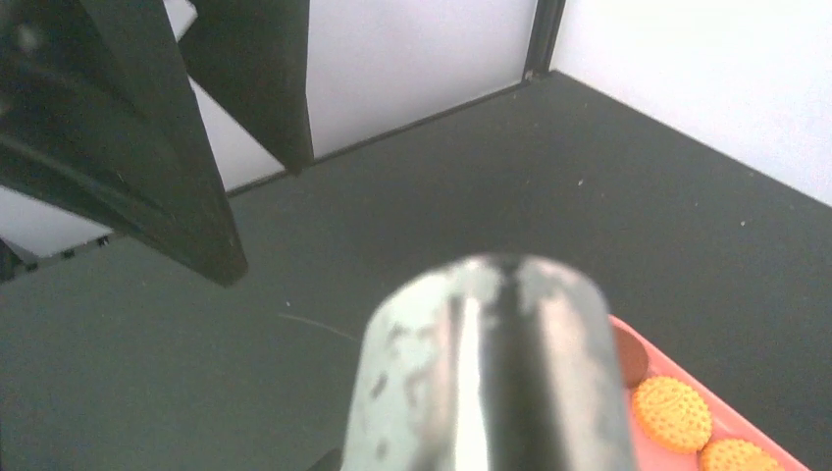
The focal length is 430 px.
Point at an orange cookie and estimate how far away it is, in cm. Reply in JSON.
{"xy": [671, 412], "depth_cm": 27.2}
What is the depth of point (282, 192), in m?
0.442
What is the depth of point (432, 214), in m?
0.420
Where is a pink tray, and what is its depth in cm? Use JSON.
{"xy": [732, 427], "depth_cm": 27.3}
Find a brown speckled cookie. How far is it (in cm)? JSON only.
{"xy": [634, 362], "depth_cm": 29.1}
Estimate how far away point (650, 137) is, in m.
0.522
